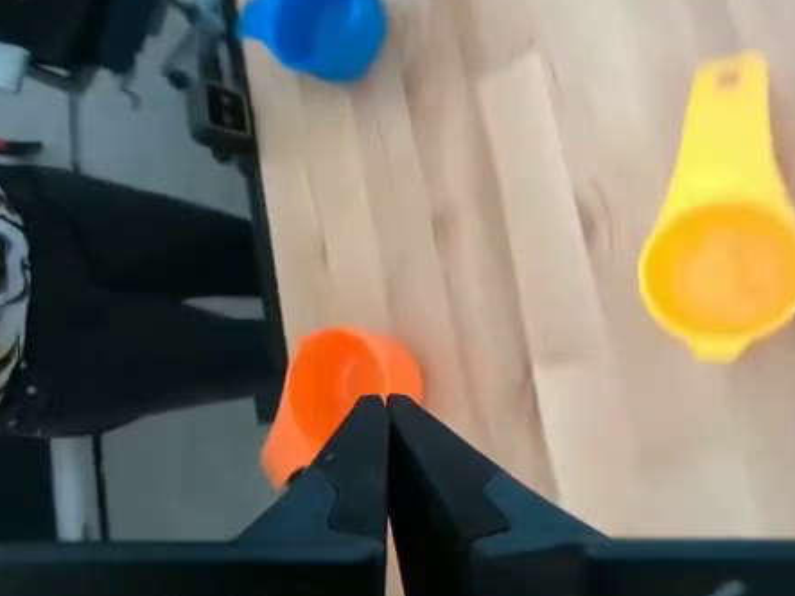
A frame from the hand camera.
**Question:** If a depth map placed the orange cup near <352, 365> at the distance where the yellow cup near <731, 262> really is, would the mapped distance for the orange cup near <352, 365> be too low or too high?
**Answer:** too low

**Question:** At a constant speed, which of the orange cup near <352, 365> or the yellow cup near <731, 262> would the camera reach sooner if heading straight for it?
**Answer:** the yellow cup

**Question:** If this photo were rotated 90 degrees counterclockwise, would the yellow cup near <731, 262> be above or below the orange cup near <352, 365>?
**Answer:** above

**Question:** An arrow drawn on the photo from the orange cup near <352, 365> to the yellow cup near <731, 262> points which way horizontally, left or right?
**Answer:** right

**Question:** If a gradient fades the image to black at its bottom edge, which of the yellow cup near <731, 262> or the blue cup near <293, 20> would be dimmed more?
**Answer:** the yellow cup

